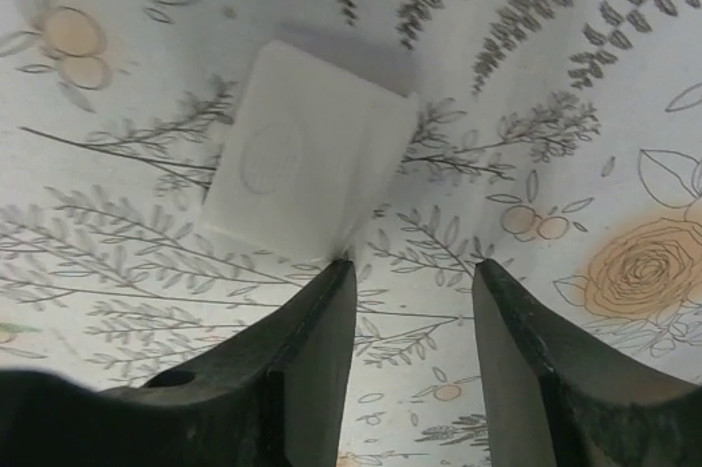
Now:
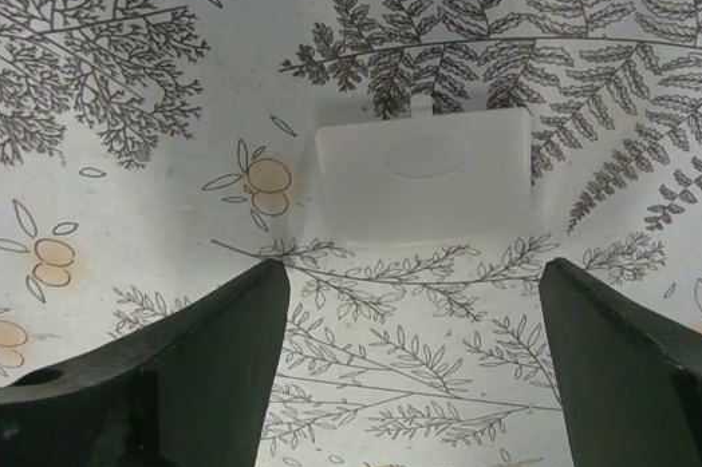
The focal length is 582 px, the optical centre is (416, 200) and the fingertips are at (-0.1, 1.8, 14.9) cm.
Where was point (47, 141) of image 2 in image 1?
out of view
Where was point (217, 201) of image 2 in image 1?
[13, 71]
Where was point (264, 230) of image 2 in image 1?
[87, 111]
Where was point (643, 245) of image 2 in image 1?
[570, 109]
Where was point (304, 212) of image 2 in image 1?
[130, 80]
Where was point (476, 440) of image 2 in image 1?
[403, 360]
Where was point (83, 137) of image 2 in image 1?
out of view
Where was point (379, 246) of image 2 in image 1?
[239, 125]
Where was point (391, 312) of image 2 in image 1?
[273, 211]
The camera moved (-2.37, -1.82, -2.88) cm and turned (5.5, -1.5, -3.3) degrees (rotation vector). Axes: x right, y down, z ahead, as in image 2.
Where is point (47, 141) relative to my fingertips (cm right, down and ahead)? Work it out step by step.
In image 1: out of view, so can't triangulate
Depth by eye ≈ 13.0 cm
Right of the camera ≈ -8.4 cm
Down from the camera ≈ -1.3 cm
From the fingertips = (right, down, depth) − fingertips = (-8.4, -1.3, 13.0) − (-0.1, 1.8, 14.9) = (-8.3, -3.1, -1.9) cm
Between the fingers? no
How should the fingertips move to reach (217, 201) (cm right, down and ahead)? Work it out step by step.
In image 1: (13, 71)
Lens distortion: small
Without the rotation = (13, 71) rotated by (-5.5, 1.5, 3.3) degrees = (48, 109)
Shift in x = 48 − 217 = -169 px
Pixels from centre = 48 − 416 = -368 px
Depth = (focal length × move right − pixels from centre × move ahead) ÷ shift = (582 × (-2.37) − (-368) × (-2.88)) ÷ (-169) = (-1379.34 − 1059.84) ÷ (-169) = -2439.18 ÷ (-169) = 14.4 cm
Right of the camera = (x − centre x) × depth ÷ focal length = (217 − 416) × 14.4 ÷ 582 = -4.9 cm
Down from the camera = (y − centre y) × depth ÷ focal length = (201 − 200) × 14.4 ÷ 582 = 0.0 cm
From the fingertips = (right, down, depth) − fingertips = (-4.9, 0.0, 14.4) − (-0.1, 1.8, 14.9) = (-4.8, -1.8, -0.5) cm
Between the fingers? maybe
